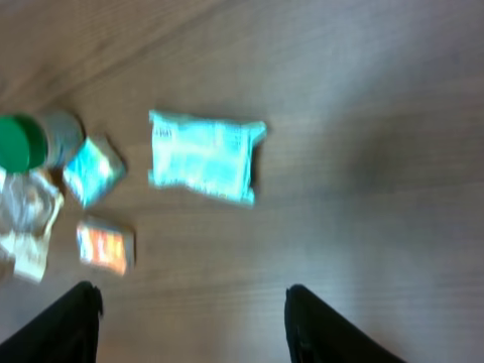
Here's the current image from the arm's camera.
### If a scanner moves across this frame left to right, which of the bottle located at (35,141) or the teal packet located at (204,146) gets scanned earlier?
the bottle

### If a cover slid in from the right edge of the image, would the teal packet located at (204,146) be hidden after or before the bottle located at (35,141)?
before

